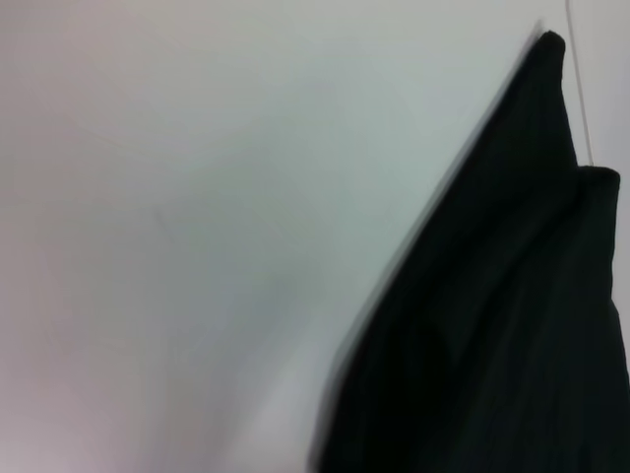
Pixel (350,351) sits 187 mm from the camera.
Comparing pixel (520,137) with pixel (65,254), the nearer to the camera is pixel (65,254).
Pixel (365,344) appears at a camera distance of 193 mm.
